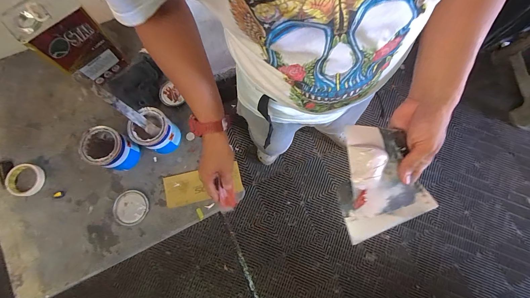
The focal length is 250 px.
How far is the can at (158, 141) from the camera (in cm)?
72.7
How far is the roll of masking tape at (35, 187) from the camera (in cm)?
73.5
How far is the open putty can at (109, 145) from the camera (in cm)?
71.5
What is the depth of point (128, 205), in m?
0.725
